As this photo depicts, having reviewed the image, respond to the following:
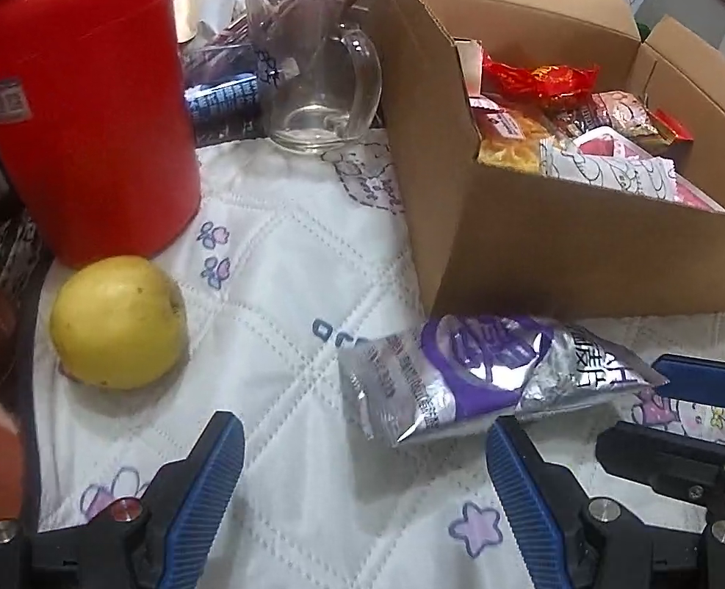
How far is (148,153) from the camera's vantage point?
0.181 metres

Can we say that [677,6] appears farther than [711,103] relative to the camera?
Yes

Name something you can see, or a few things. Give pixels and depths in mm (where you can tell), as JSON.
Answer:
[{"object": "glass mug", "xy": [319, 69]}, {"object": "red canister", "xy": [82, 96], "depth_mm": 137}, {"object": "yellow apple", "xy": [119, 321], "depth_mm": 145}, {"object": "open cardboard box", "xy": [582, 244], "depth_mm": 160}]

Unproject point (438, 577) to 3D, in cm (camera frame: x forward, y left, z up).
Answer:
(13.6, -2.7, -10.0)

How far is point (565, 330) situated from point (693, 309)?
0.127 m

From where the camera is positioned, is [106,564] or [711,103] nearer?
[106,564]

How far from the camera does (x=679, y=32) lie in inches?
10.09

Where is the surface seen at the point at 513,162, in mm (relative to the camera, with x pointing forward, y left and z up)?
(235, -84, 74)

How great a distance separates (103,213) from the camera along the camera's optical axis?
0.593 feet

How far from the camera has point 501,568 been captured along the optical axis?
13.9 centimetres

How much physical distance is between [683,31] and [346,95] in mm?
288

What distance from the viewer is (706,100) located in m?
0.241

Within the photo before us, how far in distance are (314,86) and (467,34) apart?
0.446 feet

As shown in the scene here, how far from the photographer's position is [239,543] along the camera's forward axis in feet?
0.412

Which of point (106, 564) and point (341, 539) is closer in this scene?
point (106, 564)

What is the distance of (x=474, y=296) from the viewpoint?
0.188 metres

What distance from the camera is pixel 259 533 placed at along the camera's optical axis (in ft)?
0.430

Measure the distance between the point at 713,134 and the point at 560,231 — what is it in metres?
0.224
